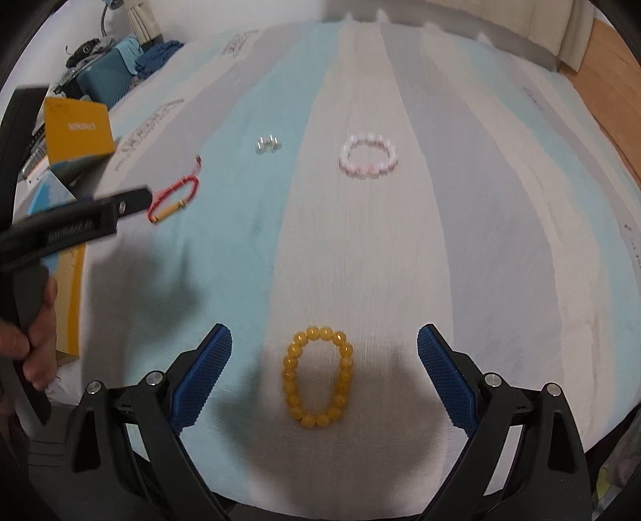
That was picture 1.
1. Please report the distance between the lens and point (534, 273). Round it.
The depth is 19 cm.
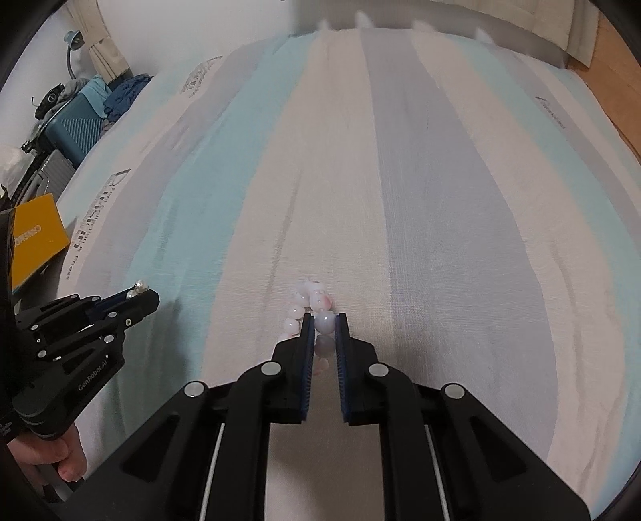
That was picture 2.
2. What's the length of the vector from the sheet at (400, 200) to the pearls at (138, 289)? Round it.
Around 25 cm.
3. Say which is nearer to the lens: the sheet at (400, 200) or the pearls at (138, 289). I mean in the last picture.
It looks like the pearls is nearer.
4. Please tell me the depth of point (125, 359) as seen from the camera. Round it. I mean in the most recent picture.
Point (125, 359) sits about 17 cm away.
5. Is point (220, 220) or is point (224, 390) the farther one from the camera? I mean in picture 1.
It's point (220, 220).
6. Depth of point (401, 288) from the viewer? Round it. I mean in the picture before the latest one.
Roughly 19 cm from the viewpoint.
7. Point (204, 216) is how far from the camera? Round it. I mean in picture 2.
I'd say 25 cm.
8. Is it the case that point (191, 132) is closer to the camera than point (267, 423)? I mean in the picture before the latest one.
no
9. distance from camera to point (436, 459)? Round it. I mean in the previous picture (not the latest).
Point (436, 459) sits about 13 cm away.
